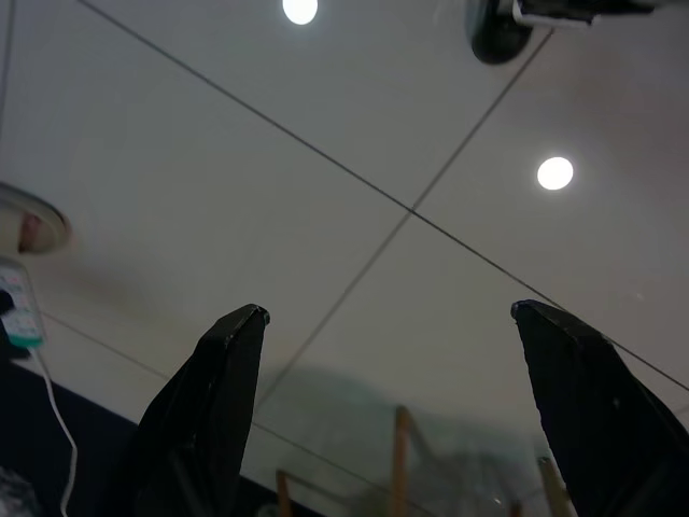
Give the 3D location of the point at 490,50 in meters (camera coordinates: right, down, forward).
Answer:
(0.168, -0.246, 0.515)

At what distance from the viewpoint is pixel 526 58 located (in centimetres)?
54.1

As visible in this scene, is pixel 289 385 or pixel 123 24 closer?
pixel 123 24

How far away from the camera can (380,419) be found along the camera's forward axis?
2.987ft

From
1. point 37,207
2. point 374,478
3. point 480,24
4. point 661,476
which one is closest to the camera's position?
point 661,476

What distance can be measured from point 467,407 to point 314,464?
410 millimetres

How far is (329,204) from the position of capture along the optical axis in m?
0.674

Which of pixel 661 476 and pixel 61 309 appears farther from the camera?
pixel 61 309

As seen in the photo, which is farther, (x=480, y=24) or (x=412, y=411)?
(x=412, y=411)

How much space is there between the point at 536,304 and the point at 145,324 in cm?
87.6

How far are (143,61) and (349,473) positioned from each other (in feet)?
3.101

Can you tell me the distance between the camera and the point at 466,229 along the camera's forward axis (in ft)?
2.192

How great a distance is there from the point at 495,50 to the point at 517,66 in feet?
0.163

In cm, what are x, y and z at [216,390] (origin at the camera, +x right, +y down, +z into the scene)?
(-2.3, 2.3, 7.5)

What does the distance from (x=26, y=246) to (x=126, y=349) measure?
277 millimetres

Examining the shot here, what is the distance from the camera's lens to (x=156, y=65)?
597mm

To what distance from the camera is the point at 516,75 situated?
55.3 cm

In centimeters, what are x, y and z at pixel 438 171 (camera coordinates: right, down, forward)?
(12.9, -12.3, 62.7)

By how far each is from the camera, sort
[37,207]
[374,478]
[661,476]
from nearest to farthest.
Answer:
[661,476]
[37,207]
[374,478]

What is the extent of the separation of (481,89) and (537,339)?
54.0 cm

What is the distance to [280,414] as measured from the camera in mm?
942

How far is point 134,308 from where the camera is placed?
0.837m

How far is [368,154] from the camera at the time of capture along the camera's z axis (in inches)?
24.67
